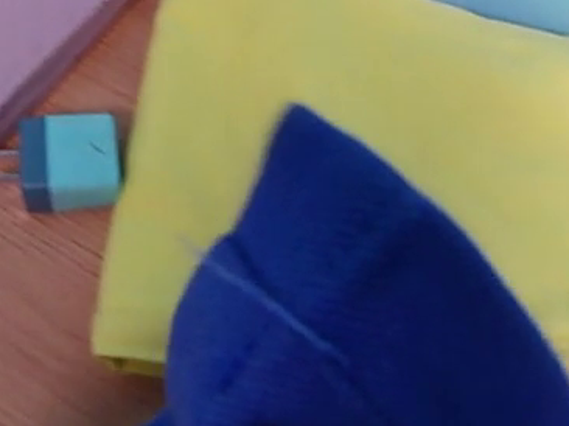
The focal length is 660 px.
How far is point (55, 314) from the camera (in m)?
0.282
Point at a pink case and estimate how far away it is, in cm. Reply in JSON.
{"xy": [24, 27], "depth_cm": 33.4}
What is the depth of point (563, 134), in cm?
31.7
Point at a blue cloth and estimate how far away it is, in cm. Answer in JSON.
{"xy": [383, 358], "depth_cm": 7.7}
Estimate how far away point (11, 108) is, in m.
0.315
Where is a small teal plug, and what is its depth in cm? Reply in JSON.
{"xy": [70, 160], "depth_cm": 29.6}
